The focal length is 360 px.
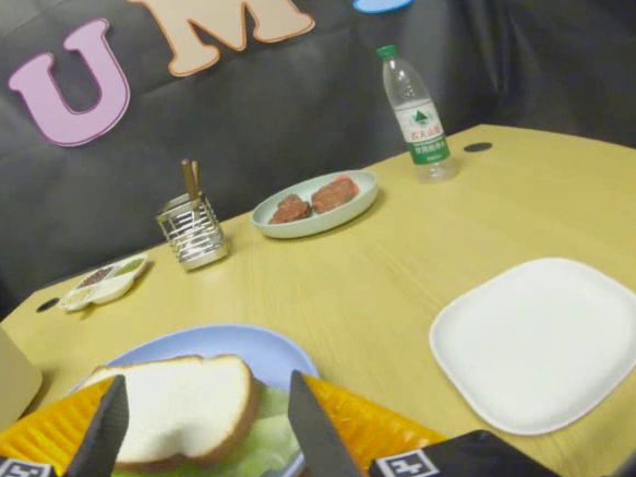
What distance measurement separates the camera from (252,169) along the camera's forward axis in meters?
0.798

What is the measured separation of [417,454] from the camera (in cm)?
7.6

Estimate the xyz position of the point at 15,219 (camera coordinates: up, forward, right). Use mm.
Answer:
(60, 682, -768)

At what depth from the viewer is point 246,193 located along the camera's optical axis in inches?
32.05

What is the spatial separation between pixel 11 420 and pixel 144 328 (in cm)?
20.2

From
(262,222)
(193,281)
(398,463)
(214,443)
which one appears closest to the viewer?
(398,463)

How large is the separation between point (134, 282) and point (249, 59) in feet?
1.978

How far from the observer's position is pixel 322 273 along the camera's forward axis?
1.244ft

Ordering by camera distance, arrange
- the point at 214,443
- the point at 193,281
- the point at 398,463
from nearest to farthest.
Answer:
1. the point at 398,463
2. the point at 214,443
3. the point at 193,281

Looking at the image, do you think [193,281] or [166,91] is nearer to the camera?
[193,281]

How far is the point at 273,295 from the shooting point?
366mm

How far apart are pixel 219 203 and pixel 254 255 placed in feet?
1.234

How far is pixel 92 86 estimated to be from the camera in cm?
64.9

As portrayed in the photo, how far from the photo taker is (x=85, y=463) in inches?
2.52

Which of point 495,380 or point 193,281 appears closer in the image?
point 495,380

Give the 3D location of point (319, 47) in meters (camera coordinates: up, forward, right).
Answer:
(0.502, 0.727, 0.036)

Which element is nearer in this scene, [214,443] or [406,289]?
[214,443]

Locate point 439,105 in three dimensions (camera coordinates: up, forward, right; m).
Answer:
(0.360, 0.791, 0.318)

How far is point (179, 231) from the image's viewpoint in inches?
19.70

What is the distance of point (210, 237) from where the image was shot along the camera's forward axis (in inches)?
19.99

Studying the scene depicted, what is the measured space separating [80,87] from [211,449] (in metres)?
0.890

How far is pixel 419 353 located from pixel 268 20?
0.817 m

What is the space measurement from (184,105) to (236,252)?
0.454m
